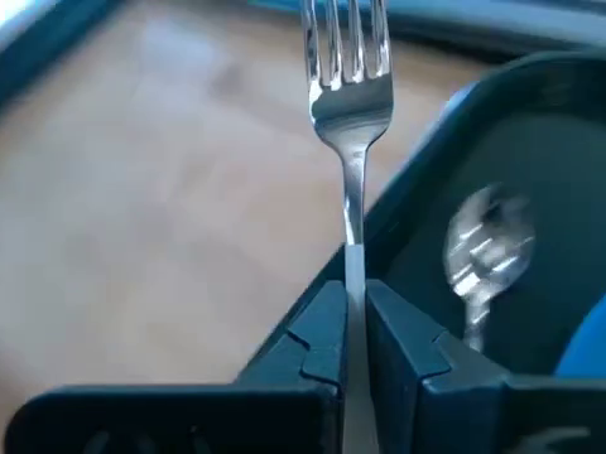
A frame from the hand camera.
Find a fork. Give the pixel, then the depth in meters. <349, 76>, 0.12 m
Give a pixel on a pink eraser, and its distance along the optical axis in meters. not in view
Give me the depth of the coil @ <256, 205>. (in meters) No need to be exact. not in this picture
